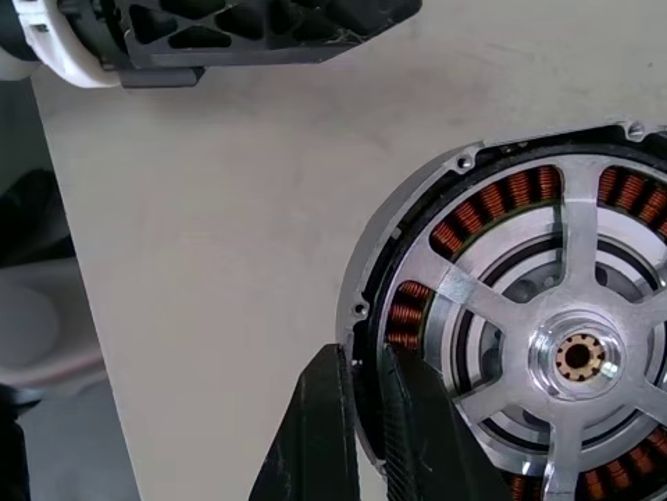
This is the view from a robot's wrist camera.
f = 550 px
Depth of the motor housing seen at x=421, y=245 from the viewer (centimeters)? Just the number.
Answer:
9.5
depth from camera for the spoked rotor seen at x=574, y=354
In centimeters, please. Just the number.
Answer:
9.4
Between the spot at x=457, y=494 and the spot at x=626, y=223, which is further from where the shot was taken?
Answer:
spot at x=626, y=223
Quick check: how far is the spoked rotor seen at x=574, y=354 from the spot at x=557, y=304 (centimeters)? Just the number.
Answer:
0.9
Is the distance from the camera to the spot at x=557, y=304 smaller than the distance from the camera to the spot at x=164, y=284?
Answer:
yes
